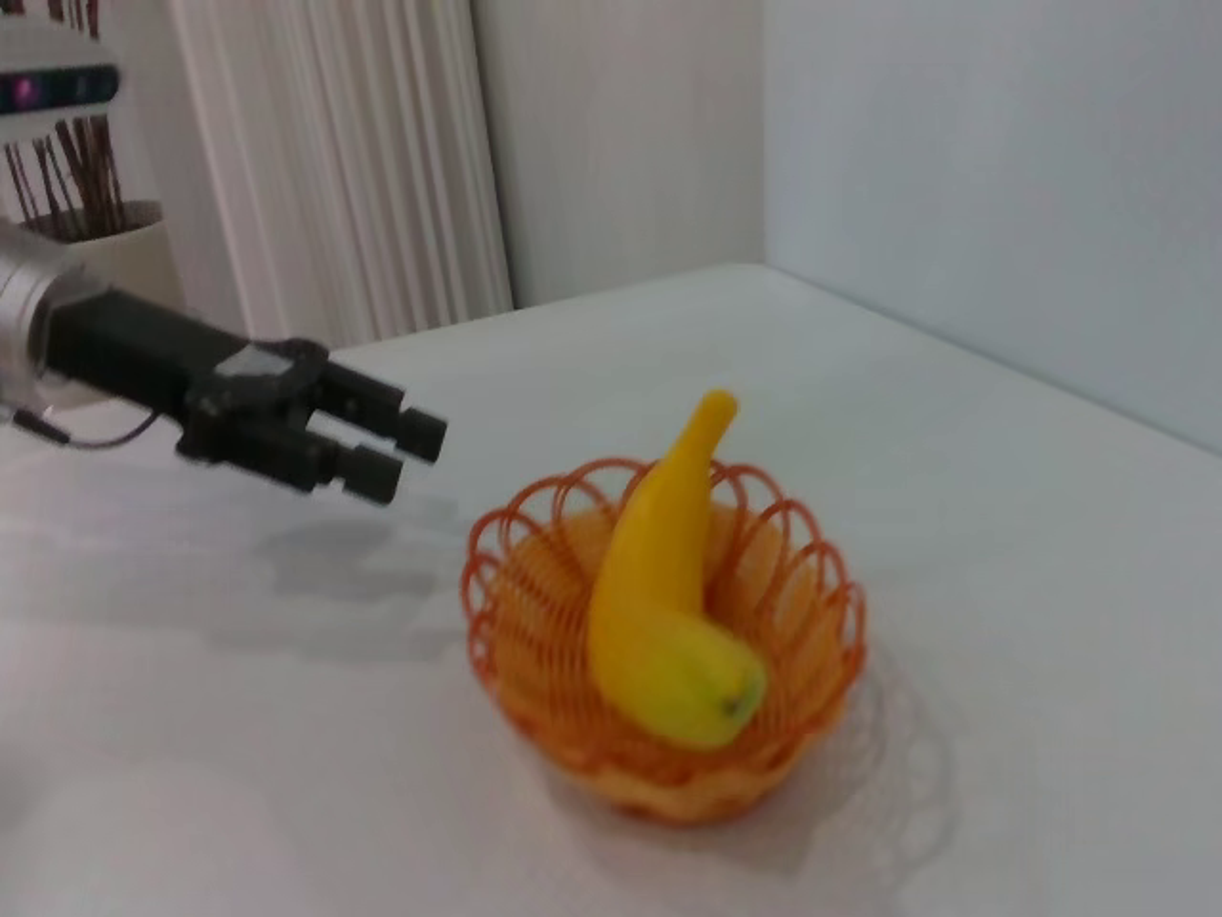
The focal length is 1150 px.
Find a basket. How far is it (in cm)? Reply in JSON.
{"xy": [520, 633], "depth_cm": 38.9}
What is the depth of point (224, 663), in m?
0.43
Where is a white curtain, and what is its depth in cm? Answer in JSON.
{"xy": [346, 155], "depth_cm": 135.3}
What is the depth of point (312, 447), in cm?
42.1
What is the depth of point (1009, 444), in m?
0.53
